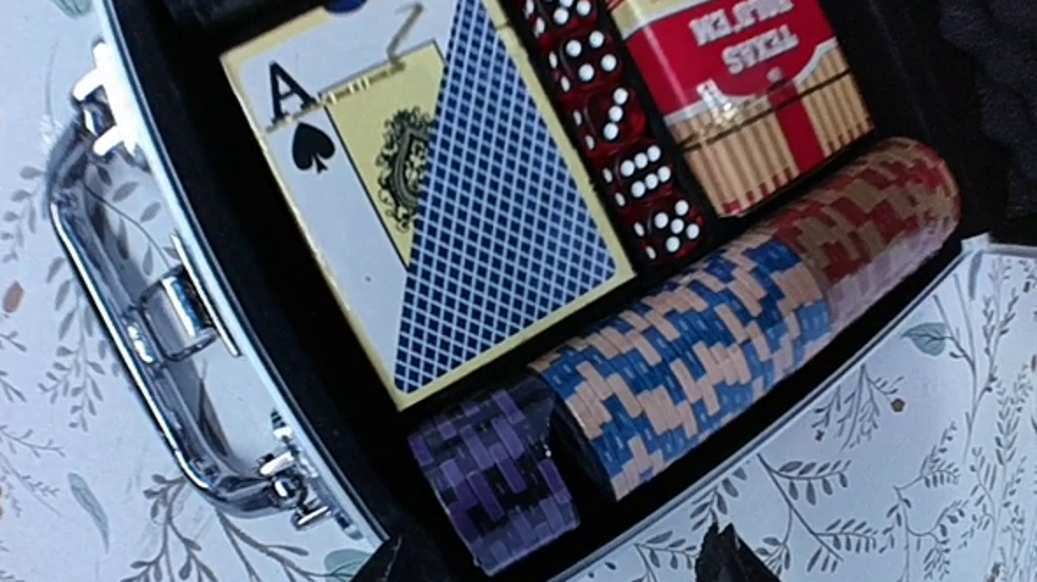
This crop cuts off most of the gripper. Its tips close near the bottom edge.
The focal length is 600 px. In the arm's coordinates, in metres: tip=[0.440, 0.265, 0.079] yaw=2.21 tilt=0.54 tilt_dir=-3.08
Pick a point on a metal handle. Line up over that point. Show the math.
Metal handle: at (157, 328)
Going straight down, the gripper lands at: (525, 516)
Offset right in the picture ≈ -0.085 m
Offset up in the picture ≈ 0.038 m
Picture right, in the arm's axes = (cos(yaw), sin(yaw)) = (cos(2.21), sin(2.21)) = (-0.597, 0.803)
Picture up, in the arm's axes = (-sin(yaw), cos(yaw)) = (-0.803, -0.597)
Move = offset right * picture right + offset up * picture up = -0.085 * (-0.597, 0.803) + 0.038 * (-0.803, -0.597) = (0.020, -0.091) m
Target = tip + move = (0.440, 0.265) + (0.020, -0.091) = (0.460, 0.174) m
Length of the move = sqrt(0.020^2 + (-0.091)^2) = 0.093 m
Already lined up (within 0.02 m)? 0.093 >= 0.02, so no
